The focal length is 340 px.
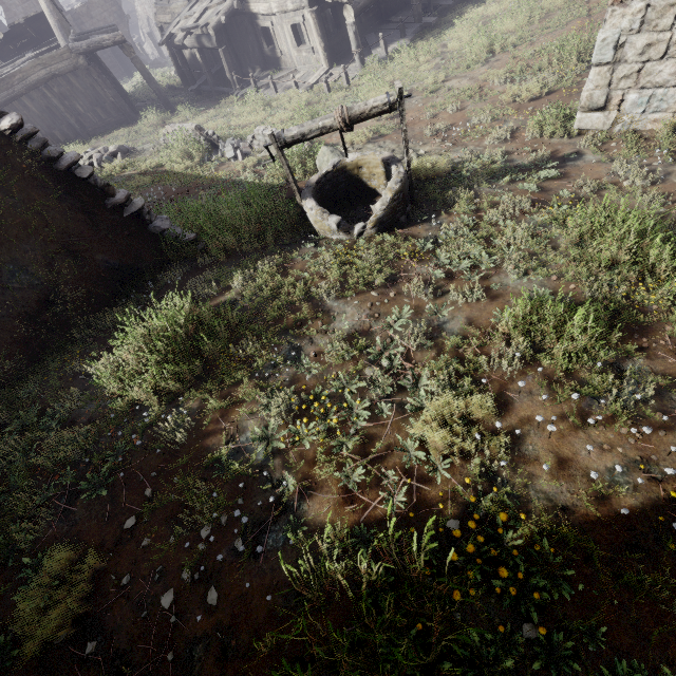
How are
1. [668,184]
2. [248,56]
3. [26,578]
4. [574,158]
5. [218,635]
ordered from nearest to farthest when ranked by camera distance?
[218,635]
[26,578]
[668,184]
[574,158]
[248,56]

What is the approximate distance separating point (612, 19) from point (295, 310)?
7165 millimetres

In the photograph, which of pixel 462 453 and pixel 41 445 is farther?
pixel 41 445

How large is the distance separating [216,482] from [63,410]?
2.60 meters

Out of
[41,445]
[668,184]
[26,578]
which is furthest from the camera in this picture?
[668,184]

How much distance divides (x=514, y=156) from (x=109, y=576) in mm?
9379

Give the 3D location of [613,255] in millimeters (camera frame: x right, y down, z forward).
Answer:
(3460, -1043, 4250)

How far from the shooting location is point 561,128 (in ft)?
23.6

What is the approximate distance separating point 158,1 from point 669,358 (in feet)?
104

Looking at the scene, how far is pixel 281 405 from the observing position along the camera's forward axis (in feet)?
12.6

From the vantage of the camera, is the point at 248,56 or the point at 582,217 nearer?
the point at 582,217

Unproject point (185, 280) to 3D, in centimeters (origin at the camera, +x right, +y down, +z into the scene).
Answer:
(-278, -105, 615)

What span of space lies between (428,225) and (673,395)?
4193mm

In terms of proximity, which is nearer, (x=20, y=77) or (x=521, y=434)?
(x=521, y=434)

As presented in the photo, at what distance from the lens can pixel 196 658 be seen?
2512mm

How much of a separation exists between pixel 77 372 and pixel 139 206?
2994 millimetres

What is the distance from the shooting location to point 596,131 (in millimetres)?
6824

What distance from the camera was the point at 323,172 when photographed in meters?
6.70

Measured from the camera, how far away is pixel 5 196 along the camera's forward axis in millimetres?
4902

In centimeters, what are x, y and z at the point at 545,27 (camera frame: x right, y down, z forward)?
(718, -1073, 1170)

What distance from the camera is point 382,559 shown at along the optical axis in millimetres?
2752

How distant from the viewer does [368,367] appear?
13.5 ft

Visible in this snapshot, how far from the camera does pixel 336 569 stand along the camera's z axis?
2.48 meters
